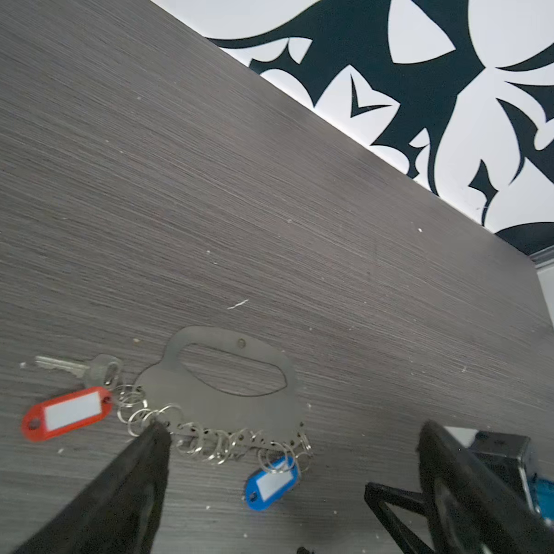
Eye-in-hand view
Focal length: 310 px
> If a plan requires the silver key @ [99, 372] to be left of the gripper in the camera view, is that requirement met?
yes
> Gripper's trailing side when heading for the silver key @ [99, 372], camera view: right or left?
right
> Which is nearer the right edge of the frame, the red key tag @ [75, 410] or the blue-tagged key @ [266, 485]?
the blue-tagged key
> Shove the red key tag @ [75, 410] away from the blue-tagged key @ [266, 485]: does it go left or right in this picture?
left
